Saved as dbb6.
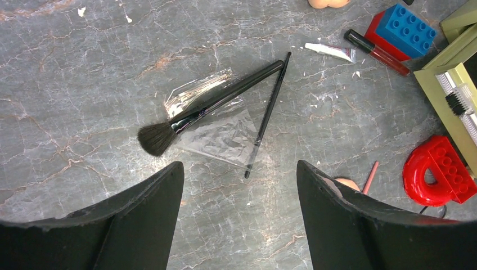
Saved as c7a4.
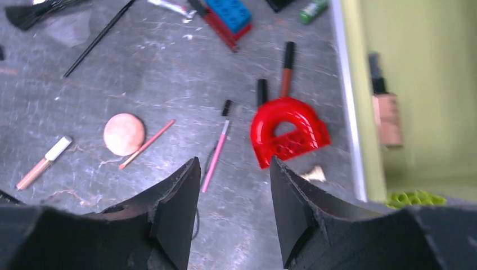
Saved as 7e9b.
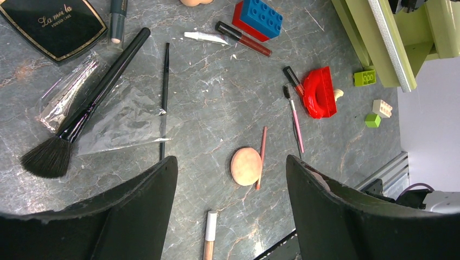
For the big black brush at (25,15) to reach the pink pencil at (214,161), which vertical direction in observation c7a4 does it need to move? Down.
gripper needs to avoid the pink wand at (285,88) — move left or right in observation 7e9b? Left.
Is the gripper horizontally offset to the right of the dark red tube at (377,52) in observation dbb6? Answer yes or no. No.
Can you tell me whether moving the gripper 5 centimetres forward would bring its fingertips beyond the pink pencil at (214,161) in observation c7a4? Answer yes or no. No.
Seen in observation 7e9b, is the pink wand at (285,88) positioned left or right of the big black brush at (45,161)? Right.
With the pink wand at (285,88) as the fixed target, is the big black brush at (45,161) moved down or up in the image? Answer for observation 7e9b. Up.
